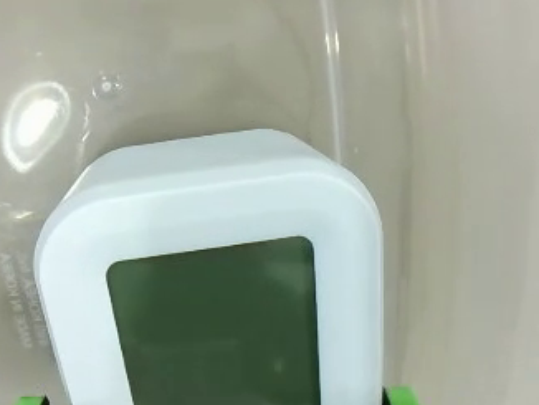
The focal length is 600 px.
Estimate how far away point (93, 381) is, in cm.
12.0
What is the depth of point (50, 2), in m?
0.139
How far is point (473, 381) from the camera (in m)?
0.186
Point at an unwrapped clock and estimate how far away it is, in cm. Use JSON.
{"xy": [207, 326], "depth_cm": 11.2}
